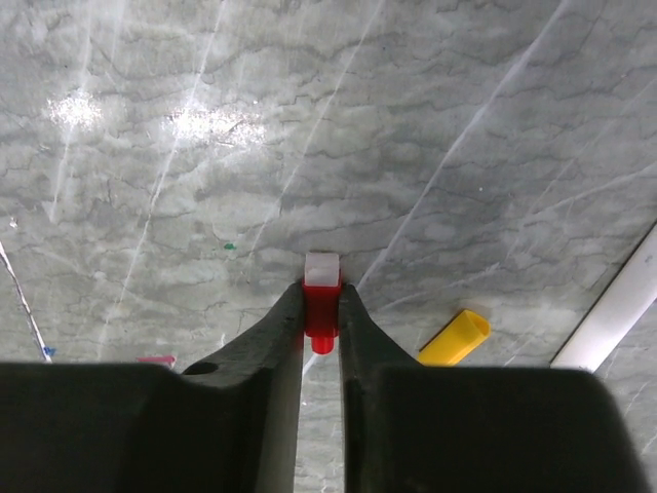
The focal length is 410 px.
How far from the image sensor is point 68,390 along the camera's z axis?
3.3cm

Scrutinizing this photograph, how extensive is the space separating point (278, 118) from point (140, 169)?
4.7cm

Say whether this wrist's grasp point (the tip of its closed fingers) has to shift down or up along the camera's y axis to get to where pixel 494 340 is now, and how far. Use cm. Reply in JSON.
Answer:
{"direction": "down", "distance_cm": 2.1}

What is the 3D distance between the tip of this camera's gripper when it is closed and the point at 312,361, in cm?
3.8

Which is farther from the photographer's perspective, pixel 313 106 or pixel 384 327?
pixel 384 327

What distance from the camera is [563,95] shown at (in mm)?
111

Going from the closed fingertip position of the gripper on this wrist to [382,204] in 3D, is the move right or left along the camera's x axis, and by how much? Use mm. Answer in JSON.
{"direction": "right", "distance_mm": 20}

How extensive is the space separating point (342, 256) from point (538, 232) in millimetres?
67

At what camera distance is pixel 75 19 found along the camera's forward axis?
0.103m

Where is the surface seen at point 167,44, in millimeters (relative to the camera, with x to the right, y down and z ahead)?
(-45, -53, 106)

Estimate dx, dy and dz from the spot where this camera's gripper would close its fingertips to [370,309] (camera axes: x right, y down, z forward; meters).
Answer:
(0.018, 0.007, 0.006)

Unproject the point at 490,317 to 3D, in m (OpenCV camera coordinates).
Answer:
(0.060, 0.029, 0.156)

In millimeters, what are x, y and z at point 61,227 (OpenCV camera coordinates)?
(-94, -6, 137)

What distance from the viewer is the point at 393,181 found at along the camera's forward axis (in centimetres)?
12.6

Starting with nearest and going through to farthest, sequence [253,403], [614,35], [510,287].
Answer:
1. [253,403]
2. [614,35]
3. [510,287]

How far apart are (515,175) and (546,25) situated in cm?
4.1

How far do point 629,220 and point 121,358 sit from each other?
0.663ft

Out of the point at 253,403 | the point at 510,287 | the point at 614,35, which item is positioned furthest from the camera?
the point at 510,287

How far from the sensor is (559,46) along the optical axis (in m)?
0.105

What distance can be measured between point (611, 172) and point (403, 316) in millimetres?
84

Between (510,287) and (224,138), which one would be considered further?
(510,287)

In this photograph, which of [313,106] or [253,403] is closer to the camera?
[253,403]

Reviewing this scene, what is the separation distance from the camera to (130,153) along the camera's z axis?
122 mm

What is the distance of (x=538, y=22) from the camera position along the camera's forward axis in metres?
0.102

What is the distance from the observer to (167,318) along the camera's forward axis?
159 millimetres

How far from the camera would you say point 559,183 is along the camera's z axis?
0.412 ft

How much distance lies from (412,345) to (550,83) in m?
0.106
